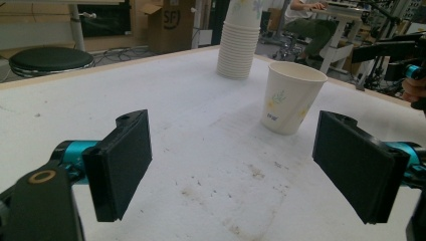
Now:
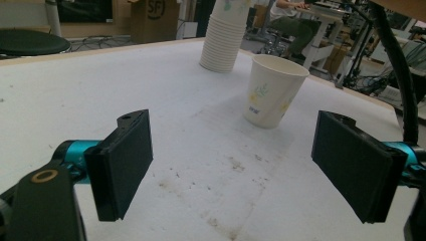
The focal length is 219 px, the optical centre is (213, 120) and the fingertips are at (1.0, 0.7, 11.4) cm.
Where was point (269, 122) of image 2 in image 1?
[288, 128]
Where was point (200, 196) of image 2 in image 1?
[221, 204]
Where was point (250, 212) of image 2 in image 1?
[272, 220]
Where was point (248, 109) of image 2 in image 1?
[266, 116]
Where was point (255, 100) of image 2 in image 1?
[273, 107]
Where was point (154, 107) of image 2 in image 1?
[174, 117]
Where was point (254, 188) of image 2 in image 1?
[275, 195]
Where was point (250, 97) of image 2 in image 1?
[268, 104]
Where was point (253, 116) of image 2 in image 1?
[271, 123]
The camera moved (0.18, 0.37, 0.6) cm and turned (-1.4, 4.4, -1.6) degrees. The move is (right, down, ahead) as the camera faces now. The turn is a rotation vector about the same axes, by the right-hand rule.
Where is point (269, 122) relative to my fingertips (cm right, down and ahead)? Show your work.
Same point in image 1: (288, 128)
Lens distortion: small
Without the rotation = (288, 128) rotated by (1.4, -4.4, 1.6) degrees = (269, 124)
Parallax in y = 124 - 122 = 2 px, too small to triangulate
Estimated depth ~ 28.8 cm
Right of the camera = (x - centre x) * depth / focal length = (269 - 213) * 28.8 / 219 = 7.4 cm
Down from the camera = (y - centre y) * depth / focal length = (122 - 120) * 28.8 / 219 = 0.3 cm
From the fingertips = (right, down, depth) - fingertips = (7.4, 0.3, 28.8) - (1.0, 0.7, 11.4) = (6.4, -0.4, 17.4) cm
Between the fingers? no
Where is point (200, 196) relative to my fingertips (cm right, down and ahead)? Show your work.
Same point in image 1: (221, 204)
Lens distortion: small
Without the rotation = (221, 204) rotated by (1.4, -4.4, 1.6) degrees = (202, 198)
Parallax in x = 202 - 200 = 2 px, too small to triangulate
Estimated depth ~ 18.2 cm
Right of the camera = (x - centre x) * depth / focal length = (200 - 213) * 18.2 / 219 = -1.1 cm
Down from the camera = (y - centre y) * depth / focal length = (196 - 120) * 18.2 / 219 = 6.3 cm
From the fingertips = (right, down, depth) - fingertips = (-1.1, 6.3, 18.2) - (1.0, 0.7, 11.4) = (-2.1, 5.6, 6.8) cm
Between the fingers? no
